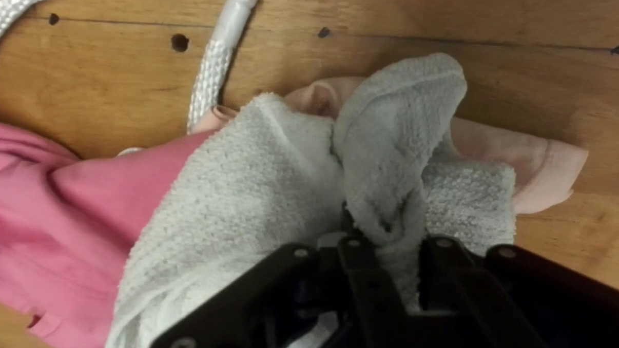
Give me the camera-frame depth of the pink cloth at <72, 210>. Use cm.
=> The depth is 18.0 cm.
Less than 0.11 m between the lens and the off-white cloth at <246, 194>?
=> No
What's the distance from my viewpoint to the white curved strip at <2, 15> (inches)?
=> Depth: 7.8 in.
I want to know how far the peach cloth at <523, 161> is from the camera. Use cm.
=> 19.2 cm or so.
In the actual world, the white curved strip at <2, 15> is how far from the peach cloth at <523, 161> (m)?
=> ~0.281 m
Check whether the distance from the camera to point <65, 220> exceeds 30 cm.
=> No
